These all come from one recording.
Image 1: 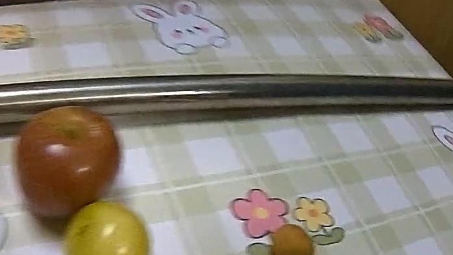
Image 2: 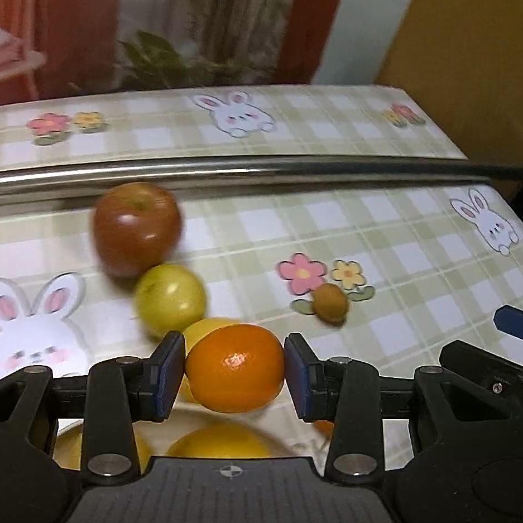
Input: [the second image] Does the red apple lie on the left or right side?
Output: left
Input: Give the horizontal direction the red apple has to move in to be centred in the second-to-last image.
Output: right
